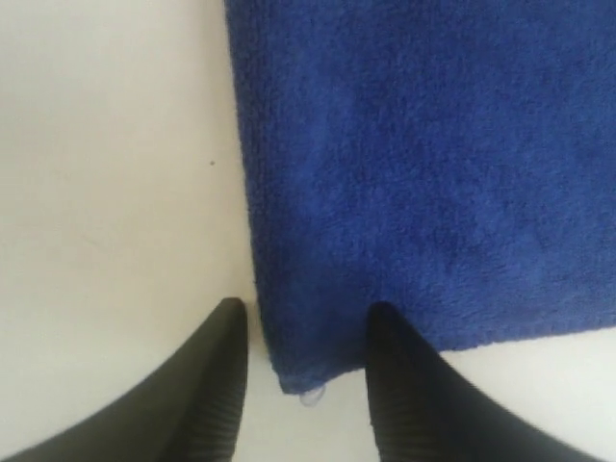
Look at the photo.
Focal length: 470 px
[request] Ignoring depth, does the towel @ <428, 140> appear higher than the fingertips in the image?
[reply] Yes.
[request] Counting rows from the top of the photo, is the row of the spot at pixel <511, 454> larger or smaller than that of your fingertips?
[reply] The row number is larger for the spot at pixel <511, 454>.
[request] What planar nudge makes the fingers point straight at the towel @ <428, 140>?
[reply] You'd go 1.3 inches right and 1.8 inches up.
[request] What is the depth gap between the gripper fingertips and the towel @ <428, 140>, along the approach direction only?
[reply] 0.9 inches from the fingertips.
